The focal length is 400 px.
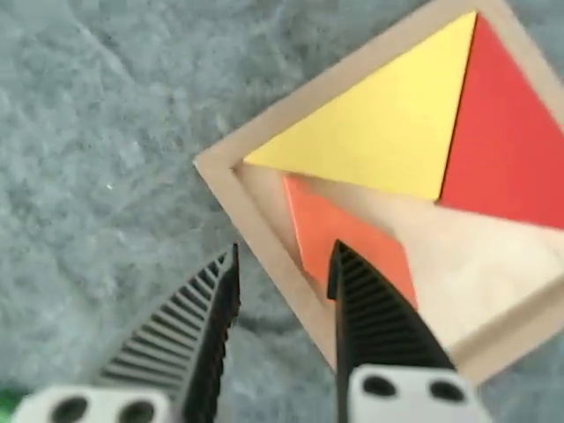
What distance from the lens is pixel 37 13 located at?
0.137m

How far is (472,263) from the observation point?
0.140 metres

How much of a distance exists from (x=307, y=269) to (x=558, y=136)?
0.094m

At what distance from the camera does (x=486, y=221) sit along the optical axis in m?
0.139

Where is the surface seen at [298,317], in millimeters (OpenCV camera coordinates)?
(9, 38, 138)

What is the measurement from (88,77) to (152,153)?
1.33 inches

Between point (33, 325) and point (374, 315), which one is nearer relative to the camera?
point (374, 315)

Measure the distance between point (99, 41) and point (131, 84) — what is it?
18 millimetres

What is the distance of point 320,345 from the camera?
139 millimetres

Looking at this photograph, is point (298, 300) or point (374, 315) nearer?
point (374, 315)

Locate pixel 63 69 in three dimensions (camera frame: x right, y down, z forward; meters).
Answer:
(-0.072, -0.047, 0.138)

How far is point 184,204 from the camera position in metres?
0.140

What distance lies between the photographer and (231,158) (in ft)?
0.442

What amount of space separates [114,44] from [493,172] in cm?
13.5

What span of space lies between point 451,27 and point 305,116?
56mm

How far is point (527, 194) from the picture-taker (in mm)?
134

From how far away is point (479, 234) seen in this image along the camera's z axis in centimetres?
14.0

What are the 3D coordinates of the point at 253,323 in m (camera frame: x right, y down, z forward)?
(-0.007, 0.041, 0.142)

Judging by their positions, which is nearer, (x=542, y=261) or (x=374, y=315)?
(x=374, y=315)

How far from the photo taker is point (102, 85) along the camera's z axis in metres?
0.138

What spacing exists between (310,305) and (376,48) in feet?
0.294
